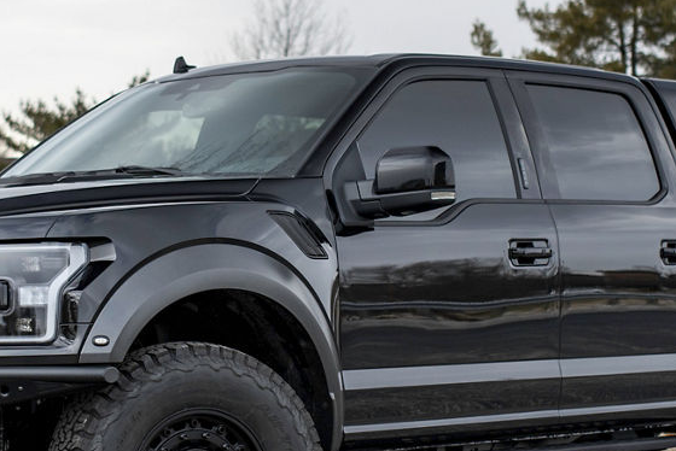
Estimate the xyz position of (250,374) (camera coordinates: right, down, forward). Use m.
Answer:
(-0.28, 0.48, 5.17)

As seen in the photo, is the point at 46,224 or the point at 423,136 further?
the point at 423,136

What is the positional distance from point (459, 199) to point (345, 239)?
0.65m

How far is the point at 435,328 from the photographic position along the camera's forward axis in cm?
585

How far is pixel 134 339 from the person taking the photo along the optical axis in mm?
5076

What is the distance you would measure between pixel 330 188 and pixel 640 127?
6.59 ft

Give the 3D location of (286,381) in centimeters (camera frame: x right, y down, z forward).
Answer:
(-18, 54, 554)

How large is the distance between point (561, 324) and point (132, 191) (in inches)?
77.3

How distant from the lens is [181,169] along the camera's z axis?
5768 millimetres

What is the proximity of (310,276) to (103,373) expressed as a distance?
896 mm

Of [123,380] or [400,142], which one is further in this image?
[400,142]

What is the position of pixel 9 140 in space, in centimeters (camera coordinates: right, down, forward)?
(-707, -183, 3427)

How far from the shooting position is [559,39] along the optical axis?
47.6 metres

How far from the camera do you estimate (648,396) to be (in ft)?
22.0

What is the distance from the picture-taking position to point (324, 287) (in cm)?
550

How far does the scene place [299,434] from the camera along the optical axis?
17.2ft

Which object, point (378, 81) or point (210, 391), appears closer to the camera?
point (210, 391)

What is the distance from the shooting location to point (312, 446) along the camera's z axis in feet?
17.3

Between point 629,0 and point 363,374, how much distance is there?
140 ft

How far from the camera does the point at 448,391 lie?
5909mm

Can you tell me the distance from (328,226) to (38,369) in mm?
1247
